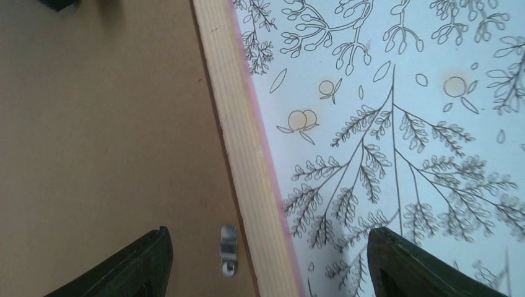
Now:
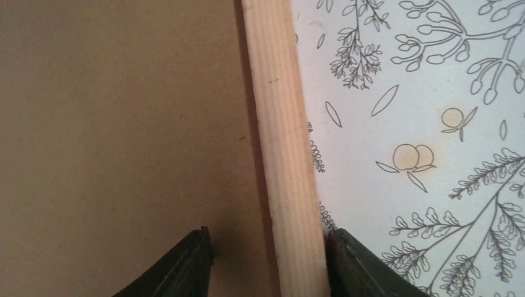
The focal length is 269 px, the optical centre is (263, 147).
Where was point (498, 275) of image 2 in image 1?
[369, 199]
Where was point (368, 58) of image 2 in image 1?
[263, 51]
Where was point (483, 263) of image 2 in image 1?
[359, 192]
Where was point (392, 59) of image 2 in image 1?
[281, 50]
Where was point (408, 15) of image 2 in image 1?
[289, 18]
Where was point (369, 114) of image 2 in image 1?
[268, 92]
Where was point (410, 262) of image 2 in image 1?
[308, 199]
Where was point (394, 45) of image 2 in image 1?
[281, 40]
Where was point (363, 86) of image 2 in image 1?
[262, 72]
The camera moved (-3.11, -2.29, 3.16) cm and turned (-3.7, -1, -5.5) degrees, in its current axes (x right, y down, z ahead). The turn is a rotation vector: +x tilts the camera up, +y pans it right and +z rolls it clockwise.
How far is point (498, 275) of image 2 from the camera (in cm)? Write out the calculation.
Match in image 1: (369, 199)
Lens distortion: small
Without the rotation = (369, 199) rotated by (3.7, 1, 5.5) degrees = (369, 192)
Parallax in x = 369 - 498 = -129 px
Pixels from centre = 369 - 263 = 106 px
Depth = (focal length * move right - pixels from centre * move ahead) / parallax = (269 * (-3.11) - 106 * 3.16) / (-129) = (-836.59 - 334.96) / (-129) = -1171.55 / (-129) = 9.1 cm
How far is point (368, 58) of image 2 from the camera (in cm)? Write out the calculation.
Match in image 1: (263, 51)
Lens distortion: small
Without the rotation = (263, 51) rotated by (3.7, 1, 5.5) degrees = (278, 32)
Parallax in x = 278 - 368 = -90 px
Pixels from centre = 278 - 263 = 15 px
Depth = (focal length * move right - pixels from centre * move ahead) / parallax = (269 * (-3.11) - 15 * 3.16) / (-90) = (-836.59 - 47.4) / (-90) = -883.99 / (-90) = 9.8 cm
